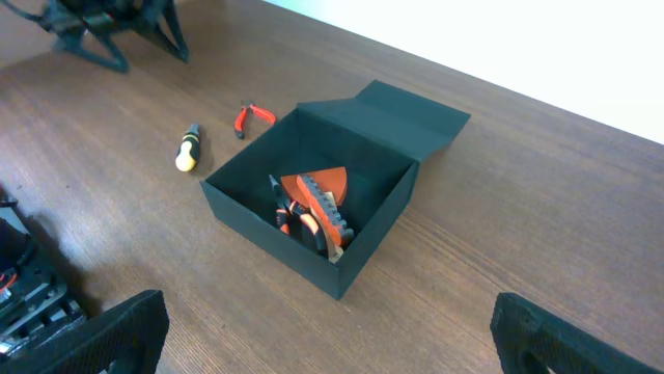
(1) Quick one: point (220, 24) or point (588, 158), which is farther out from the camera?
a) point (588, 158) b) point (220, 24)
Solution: b
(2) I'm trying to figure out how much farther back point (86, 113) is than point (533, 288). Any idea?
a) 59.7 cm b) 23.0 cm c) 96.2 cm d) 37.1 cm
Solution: b
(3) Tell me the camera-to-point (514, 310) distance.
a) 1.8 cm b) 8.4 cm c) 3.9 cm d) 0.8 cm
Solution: b
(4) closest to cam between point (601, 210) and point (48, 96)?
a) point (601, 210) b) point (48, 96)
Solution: a
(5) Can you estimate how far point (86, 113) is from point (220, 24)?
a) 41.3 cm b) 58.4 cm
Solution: a
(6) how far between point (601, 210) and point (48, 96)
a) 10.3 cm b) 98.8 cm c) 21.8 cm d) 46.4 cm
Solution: b
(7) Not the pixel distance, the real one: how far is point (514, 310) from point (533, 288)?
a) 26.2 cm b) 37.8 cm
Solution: b
